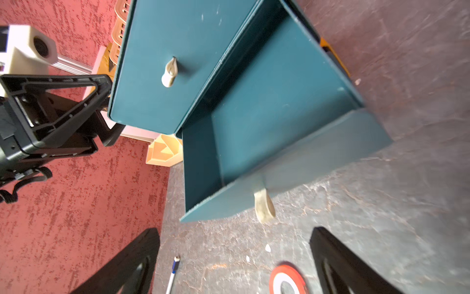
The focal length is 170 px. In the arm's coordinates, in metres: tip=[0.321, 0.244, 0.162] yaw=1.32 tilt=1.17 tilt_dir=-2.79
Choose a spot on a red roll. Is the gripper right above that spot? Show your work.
Red roll: at (287, 279)
Going straight down, the gripper lands at: (344, 229)
Offset right in the image ≈ -0.075 m
Offset up in the image ≈ -0.057 m
Image right, in the arm's axes = (cos(yaw), sin(yaw)) = (cos(1.32), sin(1.32)) = (0.248, 0.969)
Image up, in the arm's axes = (-sin(yaw), cos(yaw)) = (-0.969, 0.248)
Move = offset right · image right + offset up · image up = -0.075 · (0.248, 0.969) + (-0.057) · (-0.969, 0.248) = (0.037, -0.087) m
Goal = tip + move = (0.321, 0.244) + (0.037, -0.087) = (0.358, 0.157) m
Length of the move = √(0.037² + (-0.087)²) = 0.095 m
Lined up (within 0.02 m)? 0.095 ≥ 0.02, so no
